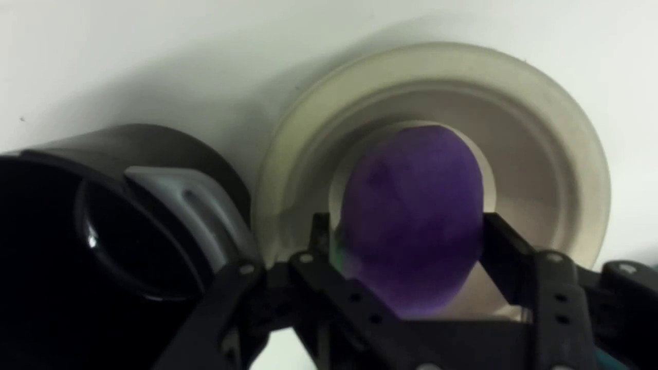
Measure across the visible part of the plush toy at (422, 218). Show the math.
Real size ≈ 7.9 cm
Endpoints: (342, 160), (478, 260)
Size in pixels = √((478 − 342)² + (260 − 160)²) = 169 px
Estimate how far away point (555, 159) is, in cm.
16.4
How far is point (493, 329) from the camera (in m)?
0.092
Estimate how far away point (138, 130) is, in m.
0.177
